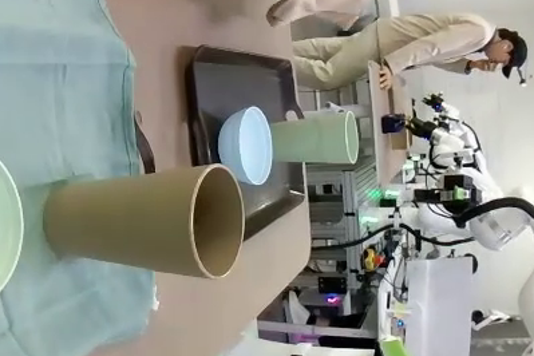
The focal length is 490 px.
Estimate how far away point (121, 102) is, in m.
0.512
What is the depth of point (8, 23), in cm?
38.0
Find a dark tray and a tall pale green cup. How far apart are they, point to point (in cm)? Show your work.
Dark tray: at (225, 80), depth ~ 74.6 cm
Tall pale green cup: at (327, 135), depth ~ 75.6 cm
Offset in the image plane ~ 18.2 cm
Depth offset = 75.6 - 74.6 = 1.0 cm
Straight-line distance = sqrt(offset in the image plane**2 + depth offset**2) = sqrt(18.2**2 + 1.0**2) = 18.2 cm
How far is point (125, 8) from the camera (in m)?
0.569
